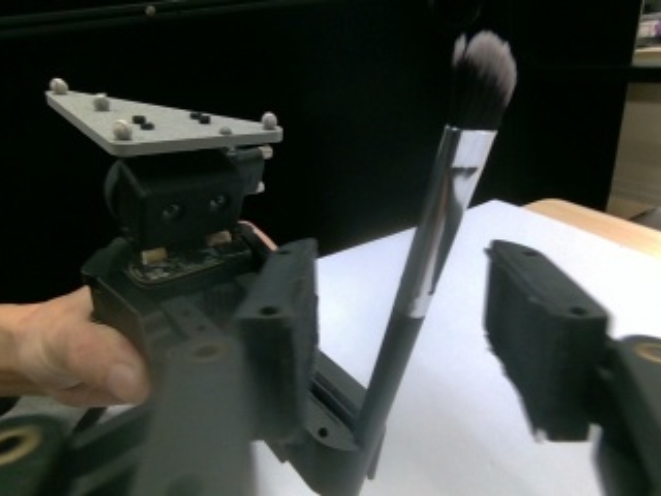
Depth to the makeup brush located at 432,249, please. (in metres) Number only.
0.086
Report the depth value at the surface at 308,182. (in metres) Number only.
1.119
What's the depth of the surface at 620,94 in this frame? (in metres) Number only.
1.087
Estimate the camera's range to the surface at 651,98. (in metres) Number only.
1.353
Which is closer: the surface at 271,401, the surface at 331,368?
surface at 271,401
